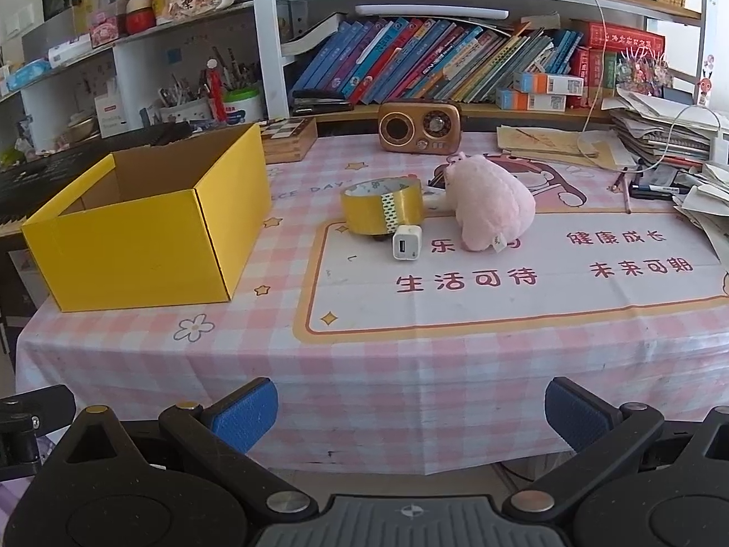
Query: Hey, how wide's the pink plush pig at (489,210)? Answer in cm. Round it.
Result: 8 centimetres
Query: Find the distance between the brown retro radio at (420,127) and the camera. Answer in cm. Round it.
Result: 64 centimetres
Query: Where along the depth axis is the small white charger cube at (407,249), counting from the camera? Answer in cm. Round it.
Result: 41 centimetres
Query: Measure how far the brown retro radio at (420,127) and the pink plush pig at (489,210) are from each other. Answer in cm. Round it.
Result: 32 centimetres
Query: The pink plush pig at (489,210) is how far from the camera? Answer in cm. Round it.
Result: 39 centimetres
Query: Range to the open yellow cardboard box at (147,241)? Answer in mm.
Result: 320 millimetres
